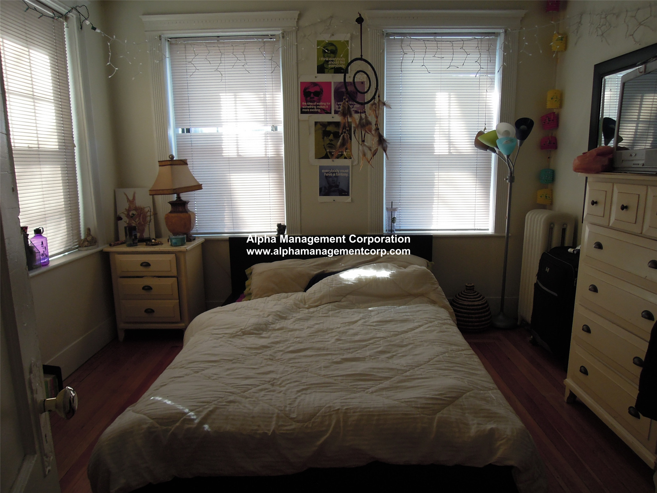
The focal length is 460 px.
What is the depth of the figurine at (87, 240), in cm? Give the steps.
Edge pixels: (88, 227), (88, 249)
Real size ≈ 15.7 cm
Apparent size = 249 − 227 = 22 px
Depth = focal length × real size ÷ apparent size = 460 × 15.7 ÷ 22 = 328.3 cm
